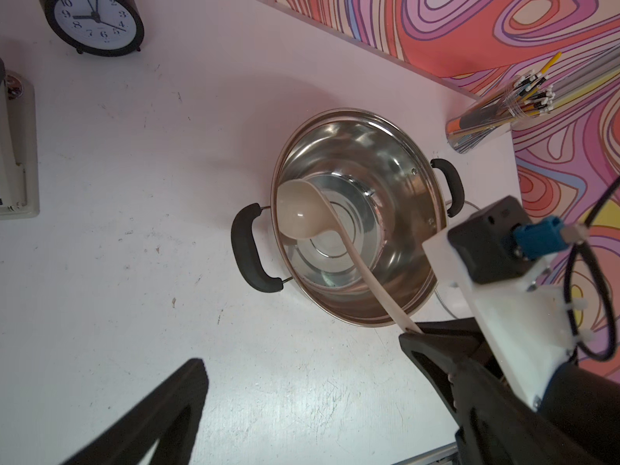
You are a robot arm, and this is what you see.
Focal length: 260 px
left or right of the jaws: the black clock @ x=95, y=23
Answer: left
wrist cam says up or down from the gripper's centerline for the black clock @ x=95, y=23?
Answer: up
Project the fingertip-to-black clock @ x=95, y=23 vector onto the approach axis: how long is it, in centimetres? Just the number.
Answer: 30.0
